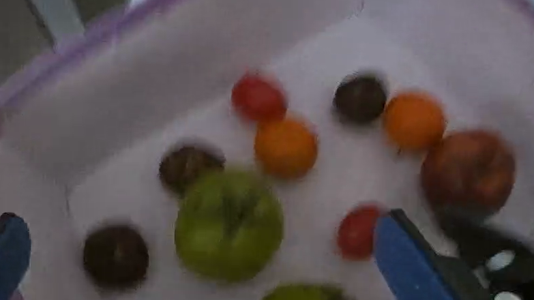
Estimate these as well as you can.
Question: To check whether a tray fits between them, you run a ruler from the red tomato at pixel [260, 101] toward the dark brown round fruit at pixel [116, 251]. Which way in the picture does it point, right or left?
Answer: left

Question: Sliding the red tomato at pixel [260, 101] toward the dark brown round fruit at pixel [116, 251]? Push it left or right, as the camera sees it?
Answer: left

